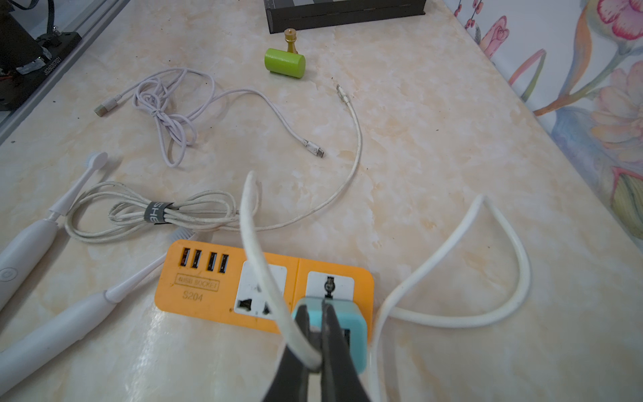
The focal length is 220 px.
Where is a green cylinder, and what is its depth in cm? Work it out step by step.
Position in the image: (286, 63)
Opposite edges: (264, 57), (305, 67)
Size in pixels = √((305 - 264)² + (67 - 57)²) = 42 px
Physical size ≈ 6.3 cm
Depth = focal length × physical size / size in pixels = 220 × 6.3 / 42 = 33.0 cm
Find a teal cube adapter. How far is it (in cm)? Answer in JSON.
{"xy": [351, 320], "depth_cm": 11.3}
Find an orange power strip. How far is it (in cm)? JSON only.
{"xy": [208, 288], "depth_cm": 16.1}
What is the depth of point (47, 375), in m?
0.168
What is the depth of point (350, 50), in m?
0.389
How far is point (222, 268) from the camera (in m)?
0.167
